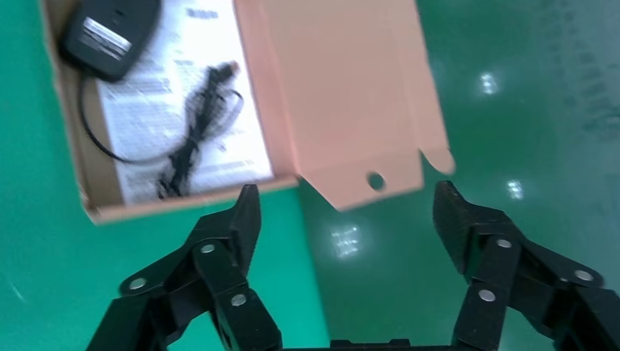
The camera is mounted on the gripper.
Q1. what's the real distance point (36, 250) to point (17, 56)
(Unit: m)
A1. 0.152 meters

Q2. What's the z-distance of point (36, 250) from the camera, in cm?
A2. 27.2 centimeters

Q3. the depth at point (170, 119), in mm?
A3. 336 millimeters

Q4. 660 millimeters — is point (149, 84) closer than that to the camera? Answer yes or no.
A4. yes

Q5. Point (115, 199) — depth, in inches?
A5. 11.8 inches

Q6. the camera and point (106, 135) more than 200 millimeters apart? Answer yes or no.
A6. yes

